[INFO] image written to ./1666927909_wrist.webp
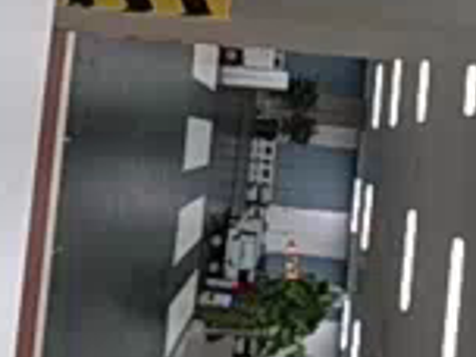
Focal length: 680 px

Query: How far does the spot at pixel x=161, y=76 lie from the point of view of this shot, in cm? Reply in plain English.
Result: It's 517 cm away.
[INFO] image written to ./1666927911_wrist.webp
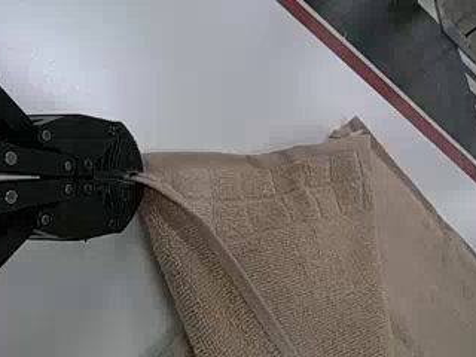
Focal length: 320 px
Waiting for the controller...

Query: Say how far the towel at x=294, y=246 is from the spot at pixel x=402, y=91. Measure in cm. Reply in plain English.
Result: About 304 cm apart.
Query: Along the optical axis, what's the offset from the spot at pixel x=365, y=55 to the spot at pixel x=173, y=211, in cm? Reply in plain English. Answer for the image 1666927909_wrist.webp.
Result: Around 361 cm deeper.
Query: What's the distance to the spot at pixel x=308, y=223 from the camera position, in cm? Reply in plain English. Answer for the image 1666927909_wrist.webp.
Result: Roughly 1010 cm.
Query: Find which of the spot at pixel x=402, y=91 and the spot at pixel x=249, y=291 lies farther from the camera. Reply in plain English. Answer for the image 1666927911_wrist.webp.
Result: The spot at pixel x=402, y=91, it's more distant.
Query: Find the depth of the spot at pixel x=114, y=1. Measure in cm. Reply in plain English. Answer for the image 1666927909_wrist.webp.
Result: 213 cm, roughly.
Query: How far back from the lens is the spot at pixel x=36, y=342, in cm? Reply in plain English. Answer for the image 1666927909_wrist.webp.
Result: Depth: 302 cm.
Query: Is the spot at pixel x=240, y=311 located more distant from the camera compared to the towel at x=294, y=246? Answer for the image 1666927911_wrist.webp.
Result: No
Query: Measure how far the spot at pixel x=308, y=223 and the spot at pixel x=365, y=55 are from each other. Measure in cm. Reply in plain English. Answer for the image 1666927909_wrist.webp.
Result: I'd say 743 cm.
